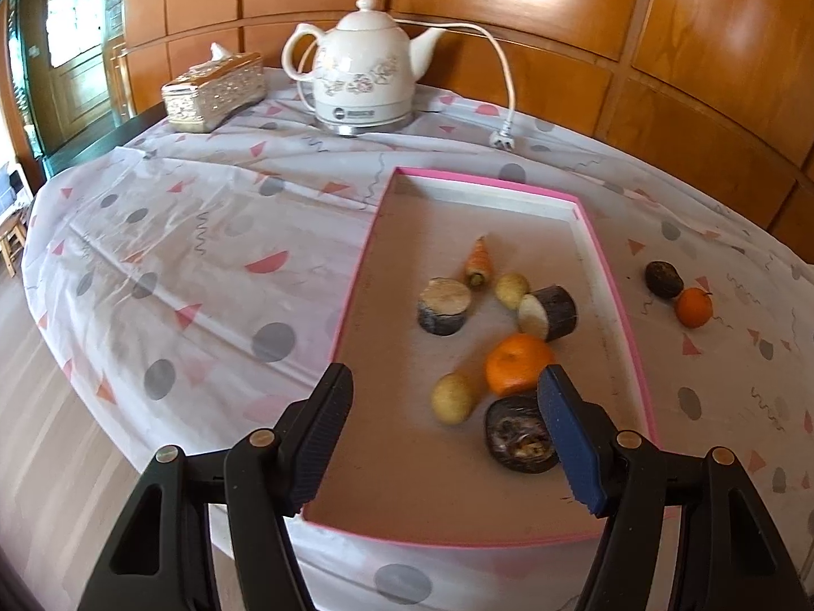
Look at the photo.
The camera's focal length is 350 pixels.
Give the depth of the white kettle relative to the camera. Use inches. Leave out the unit. Answer: 14.6
will need to grip the pale round vegetable at 454,399, how wide is it
Use inches. Leave out the unit. Answer: 1.0
Who's closer to the camera, the silver tissue box or the pale round vegetable at 454,399? Answer: pale round vegetable
